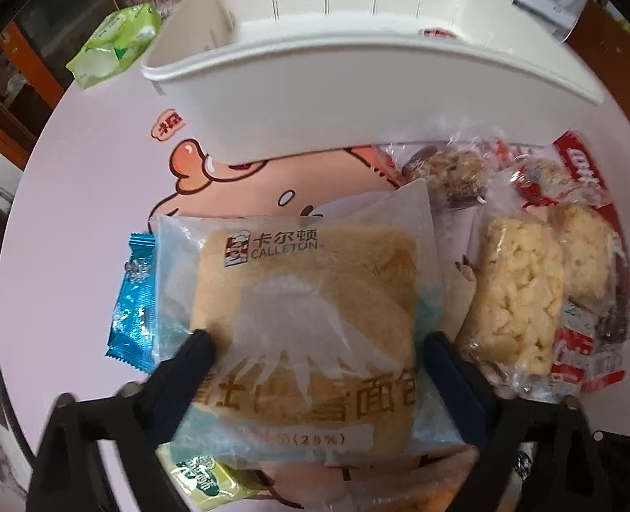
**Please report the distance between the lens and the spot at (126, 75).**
21.5cm.

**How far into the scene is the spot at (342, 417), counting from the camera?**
7.9cm.

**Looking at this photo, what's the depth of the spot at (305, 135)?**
14.1cm.

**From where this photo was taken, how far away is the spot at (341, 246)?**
10.2cm.

